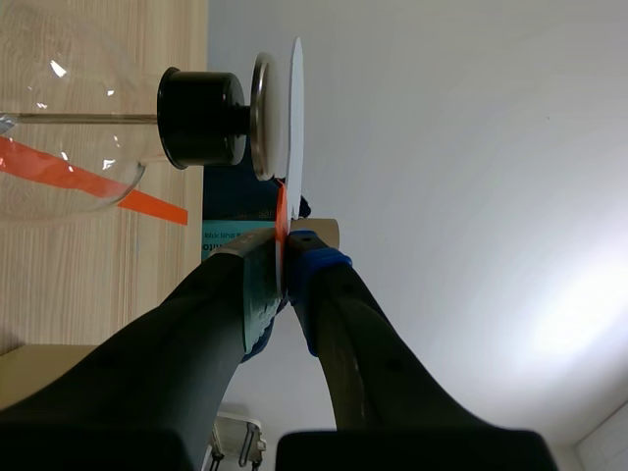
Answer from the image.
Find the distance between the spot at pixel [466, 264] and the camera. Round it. I'd say 129 centimeters.
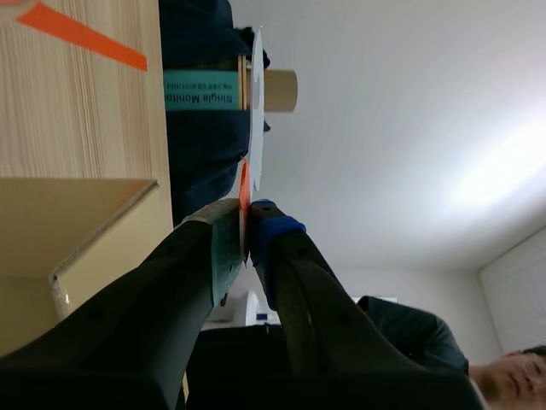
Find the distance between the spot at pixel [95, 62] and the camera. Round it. I'd say 31 centimeters.
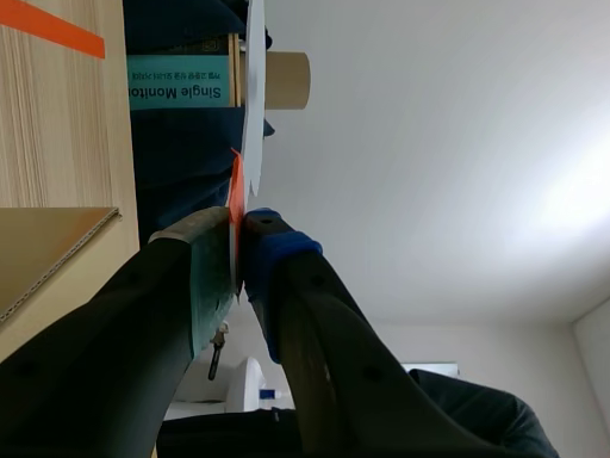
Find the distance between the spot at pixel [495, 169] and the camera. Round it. I'd say 143 centimeters.
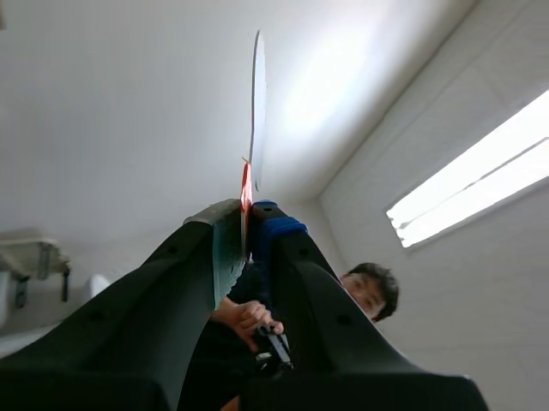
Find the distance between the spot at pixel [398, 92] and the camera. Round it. I'd say 171 centimeters.
